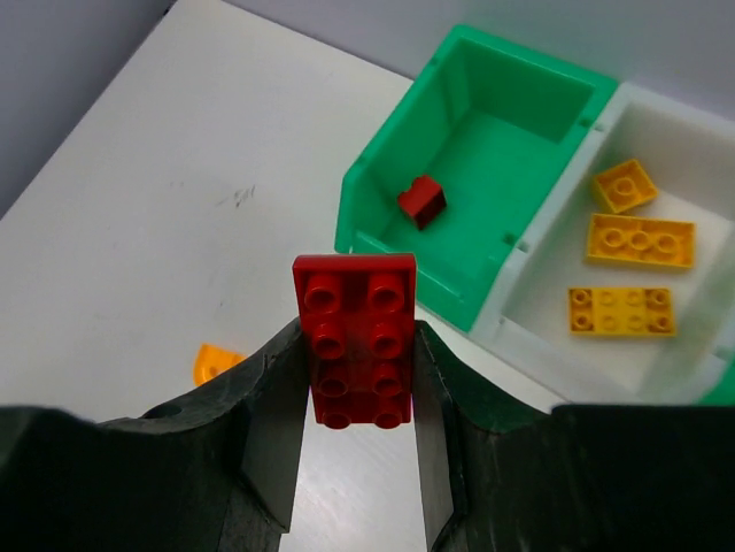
the small red brick real width	34 mm
Euclidean distance the white bin at (x=701, y=328) to the small red brick at (x=422, y=201)	193 mm
